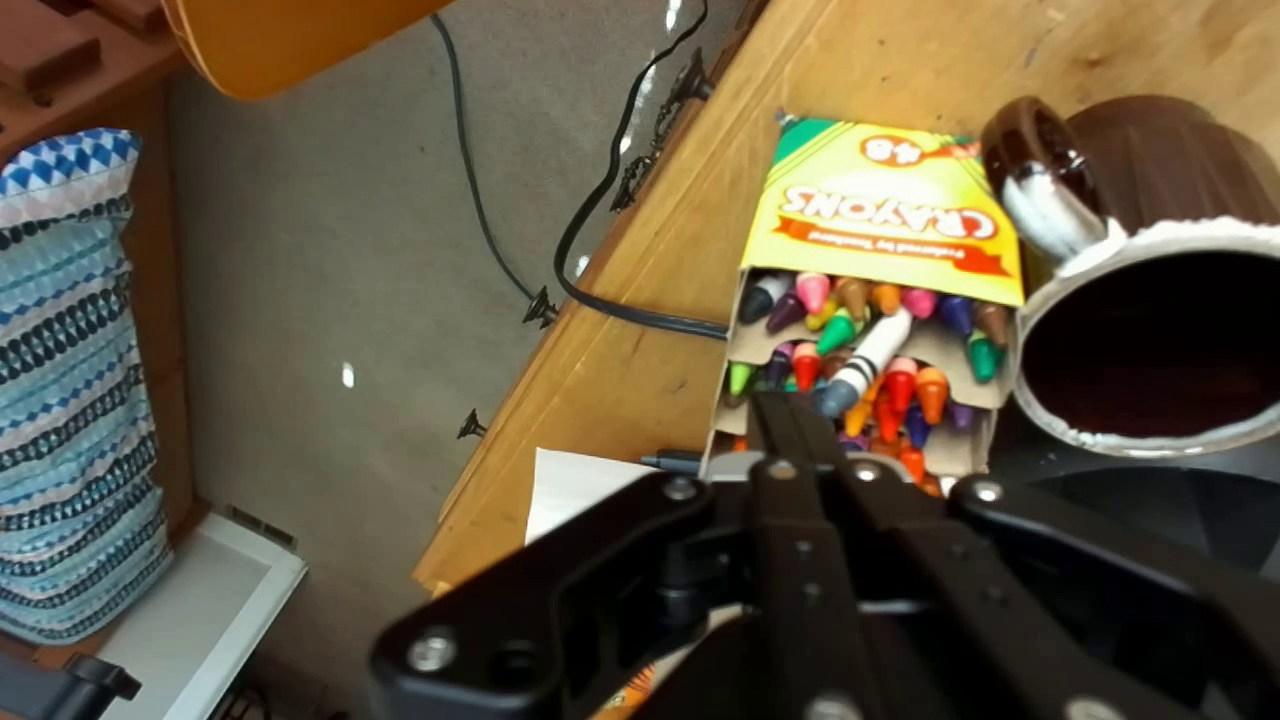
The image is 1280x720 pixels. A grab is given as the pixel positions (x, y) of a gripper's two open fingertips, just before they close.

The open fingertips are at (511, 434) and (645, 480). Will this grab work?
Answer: Yes

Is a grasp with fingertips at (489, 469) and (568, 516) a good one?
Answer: No

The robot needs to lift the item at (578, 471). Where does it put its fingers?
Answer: [[527, 451], [603, 492]]

